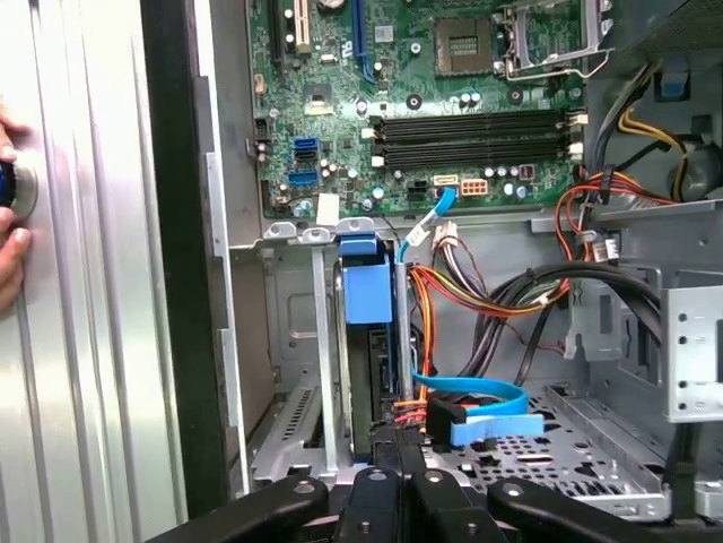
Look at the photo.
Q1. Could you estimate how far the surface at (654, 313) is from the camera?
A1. 0.236 m

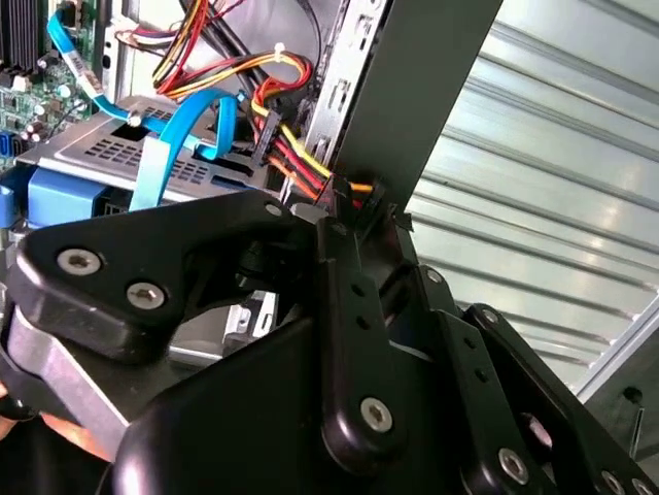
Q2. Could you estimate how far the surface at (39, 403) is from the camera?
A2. 0.076 m

